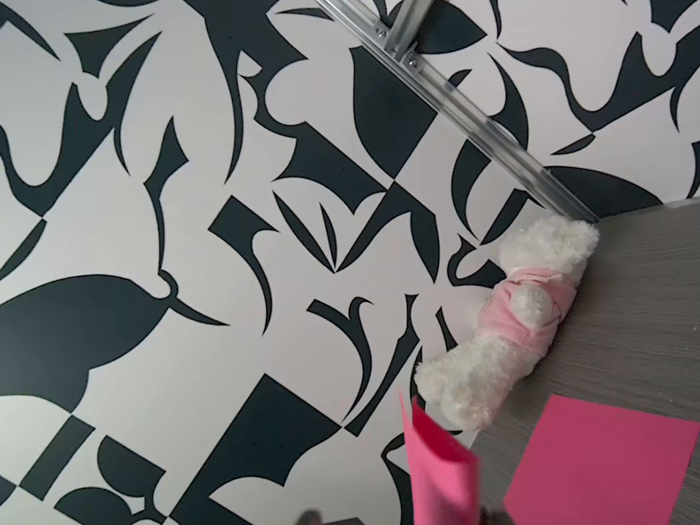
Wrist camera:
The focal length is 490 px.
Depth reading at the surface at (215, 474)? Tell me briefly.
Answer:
Maybe 27.5 in.
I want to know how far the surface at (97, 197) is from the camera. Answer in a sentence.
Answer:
Its depth is about 27.2 in.
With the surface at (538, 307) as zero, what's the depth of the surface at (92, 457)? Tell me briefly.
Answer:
About 4.6 in further away.
